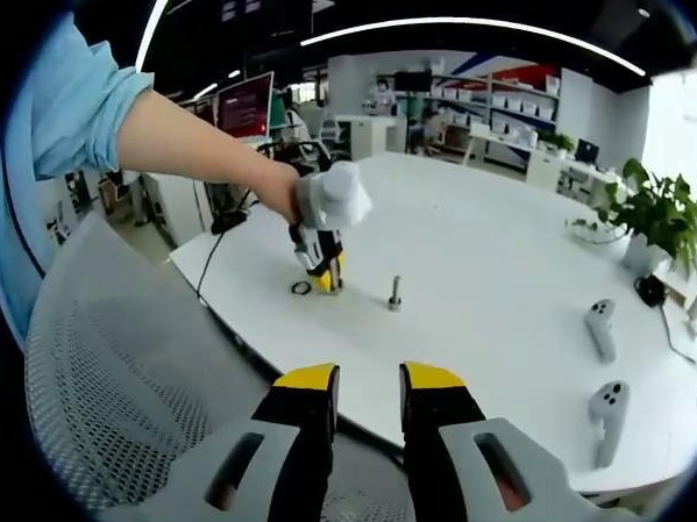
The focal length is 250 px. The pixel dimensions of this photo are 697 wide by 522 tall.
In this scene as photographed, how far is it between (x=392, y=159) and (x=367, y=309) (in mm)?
953

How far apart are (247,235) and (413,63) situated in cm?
612.2

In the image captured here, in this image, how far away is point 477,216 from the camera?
2.001ft

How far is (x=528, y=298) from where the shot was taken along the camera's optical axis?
1.175ft

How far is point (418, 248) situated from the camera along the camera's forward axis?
0.500 m

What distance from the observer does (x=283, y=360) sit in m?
0.304

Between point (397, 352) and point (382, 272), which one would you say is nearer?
point (397, 352)

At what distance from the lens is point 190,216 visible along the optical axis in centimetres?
197.5

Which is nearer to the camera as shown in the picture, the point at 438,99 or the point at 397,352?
the point at 397,352

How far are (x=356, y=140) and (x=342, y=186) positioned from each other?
3790 millimetres

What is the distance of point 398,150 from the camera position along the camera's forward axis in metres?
3.886

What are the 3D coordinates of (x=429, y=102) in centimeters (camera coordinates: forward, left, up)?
(463.9, -185.7, 367.5)

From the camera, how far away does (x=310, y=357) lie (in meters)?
0.309

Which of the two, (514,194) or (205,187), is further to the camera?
(205,187)

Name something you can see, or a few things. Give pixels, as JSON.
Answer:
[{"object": "light blue sleeve", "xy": [68, 115]}, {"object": "mesh chair", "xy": [120, 408]}]

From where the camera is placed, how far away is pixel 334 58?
485.3 cm

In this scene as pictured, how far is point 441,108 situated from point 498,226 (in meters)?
5.477

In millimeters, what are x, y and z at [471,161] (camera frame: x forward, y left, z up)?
(4440, -2594, 2116)
